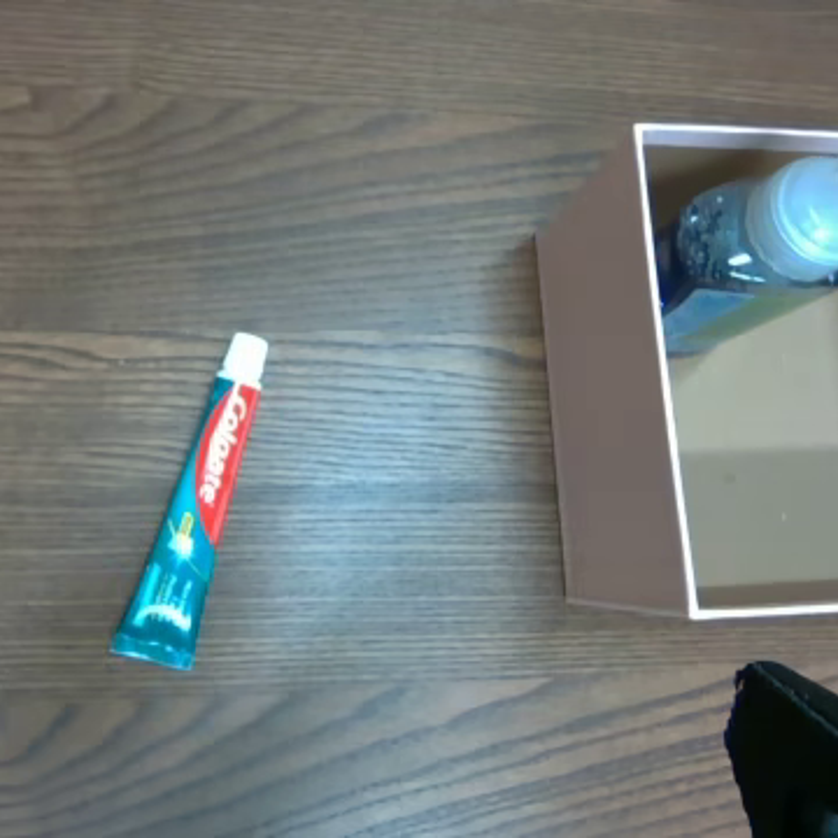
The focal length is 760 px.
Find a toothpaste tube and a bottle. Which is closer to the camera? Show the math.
Toothpaste tube: pixel (164, 615), depth ≈ 31.5 cm
Bottle: pixel (764, 245), depth ≈ 27.3 cm
Compare the depths: 27.3 < 31.5
Closer to the camera: bottle
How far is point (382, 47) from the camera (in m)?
0.40
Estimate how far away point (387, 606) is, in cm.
34.2
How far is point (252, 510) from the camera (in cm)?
34.1
